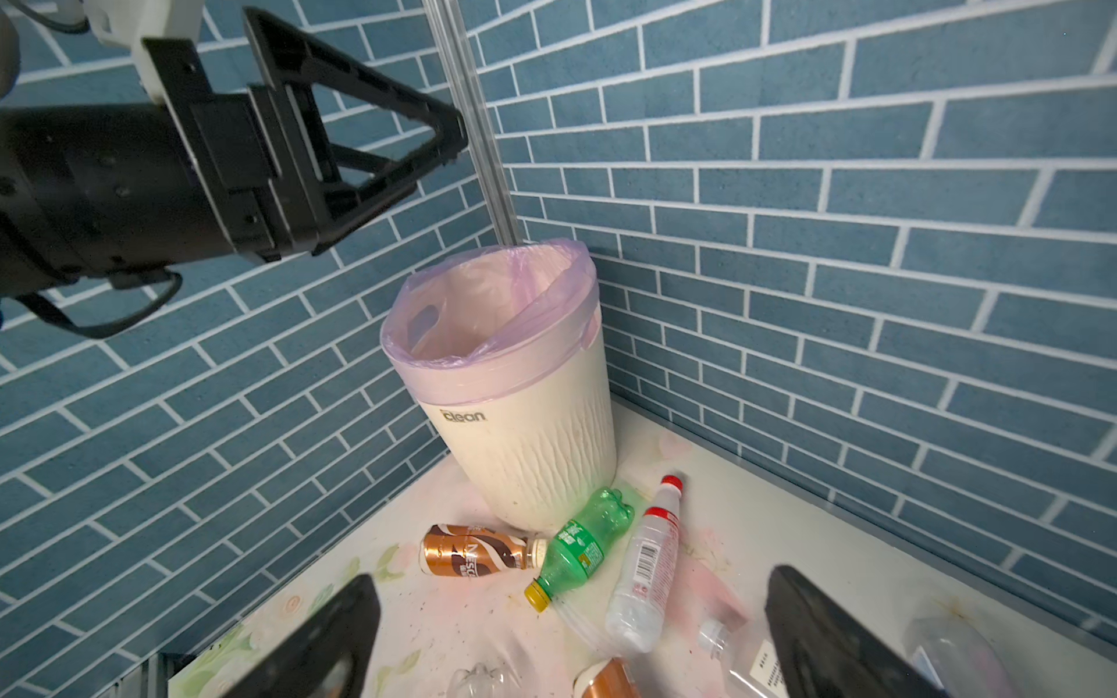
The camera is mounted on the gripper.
Tell me the width of the red-capped bottle at 634,616 in the real world. Roughly is fine.
2 inches wide.

Would you say the green bottle at 579,546 is wider than 5.9 inches? Write 1 for yes and 0 for no.
0

Camera distance of the red-capped bottle at 634,616? Roughly is fine.
Its depth is about 16 inches.

From the camera, how far is the green bottle at 579,546? Roughly is fine.
Looks like 19 inches.

